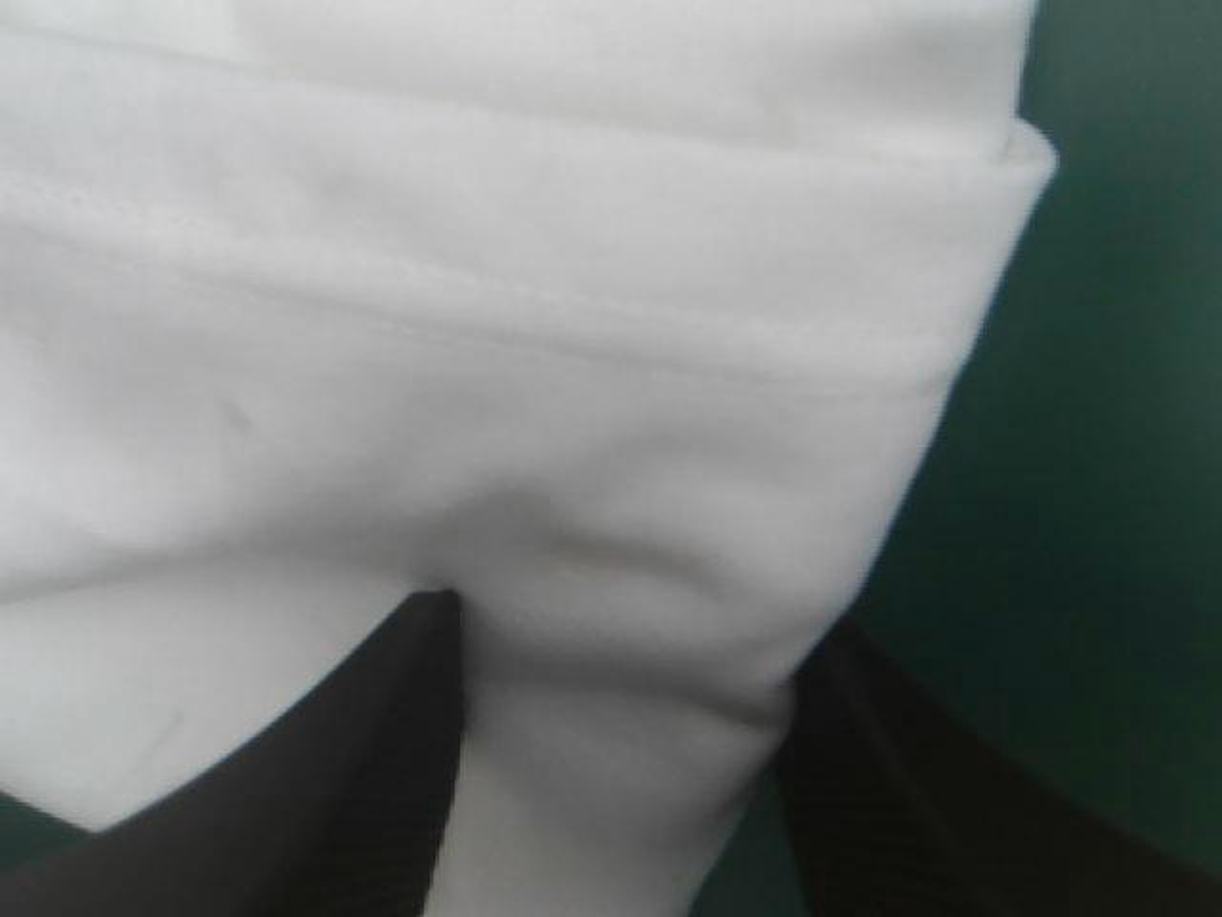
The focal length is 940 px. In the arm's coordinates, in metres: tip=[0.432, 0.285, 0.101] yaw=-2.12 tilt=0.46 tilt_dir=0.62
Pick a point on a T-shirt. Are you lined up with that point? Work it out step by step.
T-shirt: pixel (575, 287)
Where the gripper would land: (630, 651)
Gap right in the picture: about -0.008 m
Gap up in the picture: about 0.047 m
Picture right, in the arm's axes = (cos(yaw), sin(yaw)) = (cos(-2.12), sin(-2.12)) = (-0.522, -0.853)
Picture up, in the arm's axes = (-sin(yaw), cos(yaw)) = (0.853, -0.522)
Move = gap right * picture right + gap up * picture up = -0.008 * (-0.522, -0.853) + 0.047 * (0.853, -0.522) = (0.044, -0.018) m
New position = tip + move = (0.432, 0.285) + (0.044, -0.018) = (0.476, 0.267) m
Distance to move = sqrt(0.044^2 + (-0.018)^2) = 0.048 m
Lined up (within 0.02 m)? 0.048 >= 0.02, so no
